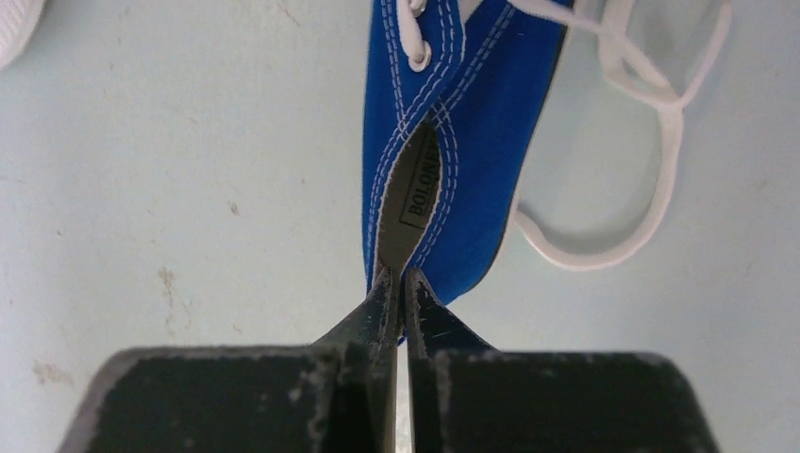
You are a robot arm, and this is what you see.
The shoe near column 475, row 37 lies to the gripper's right.
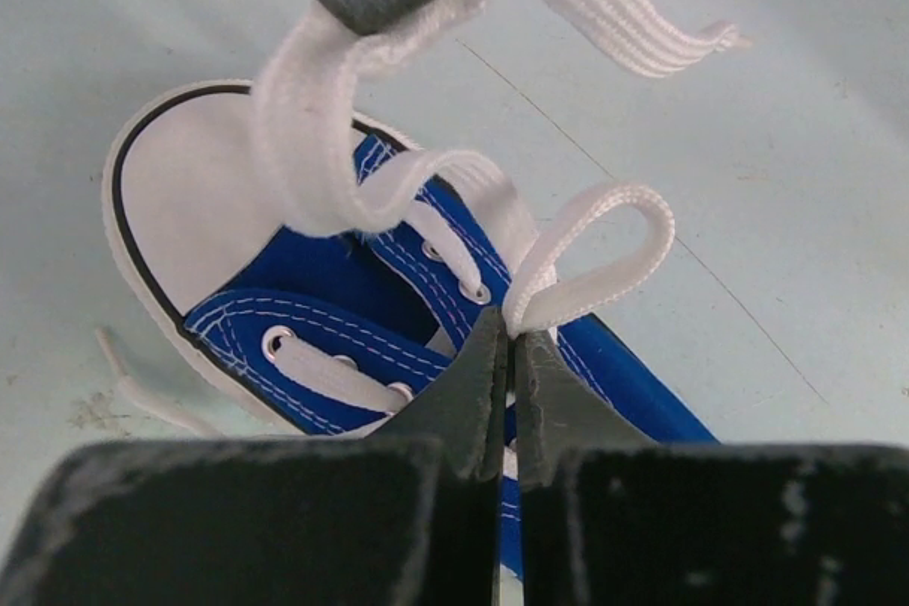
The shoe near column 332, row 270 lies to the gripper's left.
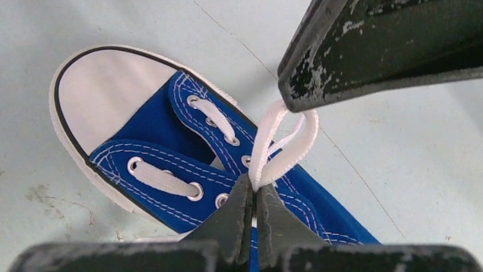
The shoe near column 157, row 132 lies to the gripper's left.
